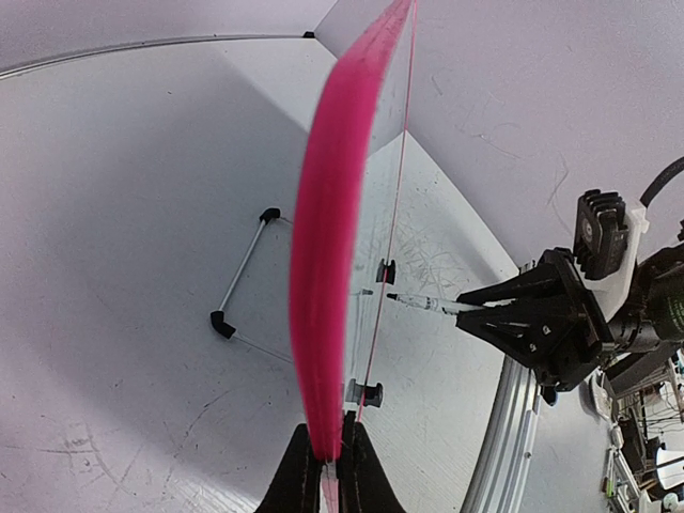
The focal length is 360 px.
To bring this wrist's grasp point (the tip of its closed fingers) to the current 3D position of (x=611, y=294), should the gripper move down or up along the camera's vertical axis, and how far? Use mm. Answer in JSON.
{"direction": "up", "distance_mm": 22}

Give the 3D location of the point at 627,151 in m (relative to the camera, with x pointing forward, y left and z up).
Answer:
(0.546, -0.594, 0.199)

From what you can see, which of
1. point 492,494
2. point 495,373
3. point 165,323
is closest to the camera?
point 165,323

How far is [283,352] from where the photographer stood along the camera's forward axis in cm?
31.8

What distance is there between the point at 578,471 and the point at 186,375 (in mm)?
747

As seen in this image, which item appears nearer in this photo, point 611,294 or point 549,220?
point 611,294

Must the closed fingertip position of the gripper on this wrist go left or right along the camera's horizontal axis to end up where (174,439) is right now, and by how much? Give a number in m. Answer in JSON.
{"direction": "left", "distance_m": 0.116}

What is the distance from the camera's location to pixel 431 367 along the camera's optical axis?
421 mm

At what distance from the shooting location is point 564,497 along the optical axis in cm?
45.4

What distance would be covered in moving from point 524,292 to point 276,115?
40.4 centimetres

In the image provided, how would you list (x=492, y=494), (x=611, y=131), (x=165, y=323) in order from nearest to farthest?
(x=165, y=323), (x=492, y=494), (x=611, y=131)

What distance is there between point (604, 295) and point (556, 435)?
0.506m

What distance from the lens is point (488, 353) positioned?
0.512m

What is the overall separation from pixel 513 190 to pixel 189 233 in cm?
66.4

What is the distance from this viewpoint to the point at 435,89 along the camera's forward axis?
70.4 cm

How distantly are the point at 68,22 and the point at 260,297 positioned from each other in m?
0.408

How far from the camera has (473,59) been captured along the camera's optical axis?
63.7 cm

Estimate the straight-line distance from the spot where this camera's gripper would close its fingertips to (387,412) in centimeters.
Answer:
28.7

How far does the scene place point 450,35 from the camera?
2.090 feet

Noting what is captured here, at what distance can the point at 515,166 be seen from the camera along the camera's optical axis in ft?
2.264

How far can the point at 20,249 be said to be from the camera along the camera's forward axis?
0.214 metres

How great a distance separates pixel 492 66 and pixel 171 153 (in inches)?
24.64

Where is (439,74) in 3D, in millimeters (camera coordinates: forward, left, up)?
(686, -226, 371)

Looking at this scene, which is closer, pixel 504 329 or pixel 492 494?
pixel 504 329

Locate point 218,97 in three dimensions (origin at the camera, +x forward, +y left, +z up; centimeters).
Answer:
(44.1, 15.2, 20.3)

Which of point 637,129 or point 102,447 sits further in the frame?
point 637,129

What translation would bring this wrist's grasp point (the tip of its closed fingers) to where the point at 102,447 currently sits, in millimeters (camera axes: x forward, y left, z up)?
(97, 159, -84)
